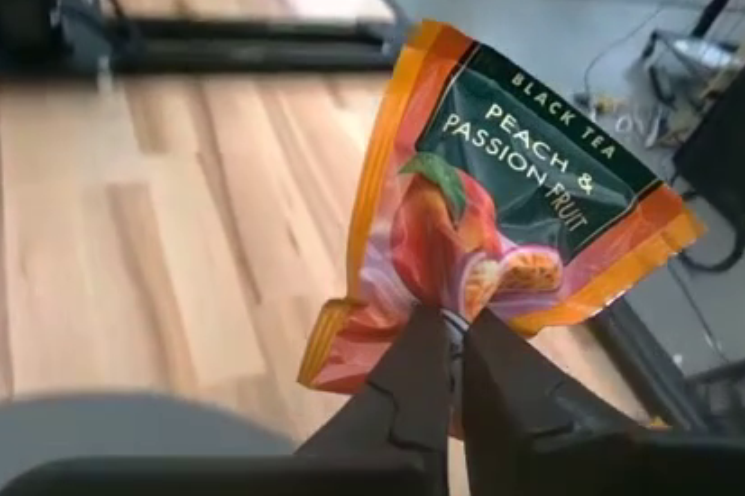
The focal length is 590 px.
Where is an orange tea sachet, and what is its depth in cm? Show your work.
Location: (520, 219)
Opposite edges: (356, 199), (632, 283)
Apparent span = √((632 - 356)² + (283 - 199)²) = 288 px
Real span ≈ 5.3 cm
Depth = focal length × real span / apparent span = 590 × 5.3 / 288 = 10.9 cm
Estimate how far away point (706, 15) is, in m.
3.04
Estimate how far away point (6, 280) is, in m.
0.35
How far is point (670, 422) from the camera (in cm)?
41.1
